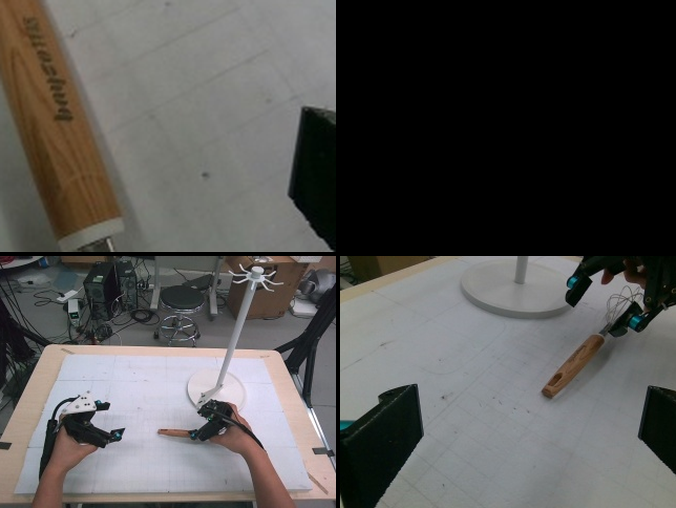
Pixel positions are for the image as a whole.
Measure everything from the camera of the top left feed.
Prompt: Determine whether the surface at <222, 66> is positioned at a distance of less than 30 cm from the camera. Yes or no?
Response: yes

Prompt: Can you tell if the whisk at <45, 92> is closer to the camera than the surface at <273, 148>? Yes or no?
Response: yes

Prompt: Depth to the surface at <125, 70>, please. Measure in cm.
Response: 15.0 cm

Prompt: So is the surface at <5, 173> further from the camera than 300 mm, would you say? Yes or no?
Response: no

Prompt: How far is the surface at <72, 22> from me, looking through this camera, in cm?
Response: 15.2 cm

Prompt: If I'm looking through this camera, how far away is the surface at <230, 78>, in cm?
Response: 15.5 cm

